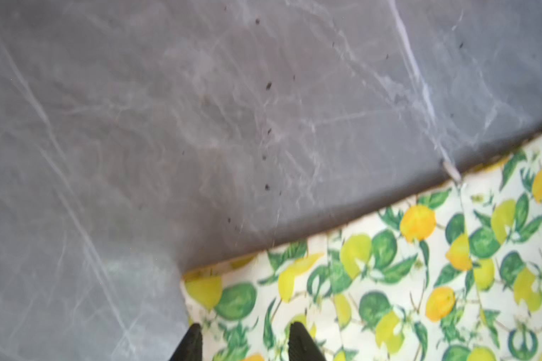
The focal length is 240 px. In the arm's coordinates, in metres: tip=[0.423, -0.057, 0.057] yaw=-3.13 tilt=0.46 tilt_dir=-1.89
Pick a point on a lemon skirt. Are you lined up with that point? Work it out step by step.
Lemon skirt: pixel (441, 298)
Going straight down, the gripper lands at: (238, 296)
Offset right in the image ≈ 0.132 m
Offset up in the image ≈ -0.011 m
Image right, in the arm's axes = (cos(yaw), sin(yaw)) = (cos(-3.13), sin(-3.13)) = (-1.000, -0.012)
Image up, in the arm's axes = (-sin(yaw), cos(yaw)) = (0.012, -1.000)
Move = offset right × image right + offset up × image up = 0.132 × (-1.000, -0.012) + (-0.011) × (0.012, -1.000) = (-0.132, 0.009) m
Target = tip + move = (0.423, -0.057) + (-0.132, 0.009) = (0.291, -0.048) m
Distance to move = √((-0.132)² + 0.009²) = 0.132 m
Lined up (within 0.02 m)? 0.132 ≥ 0.02, so no
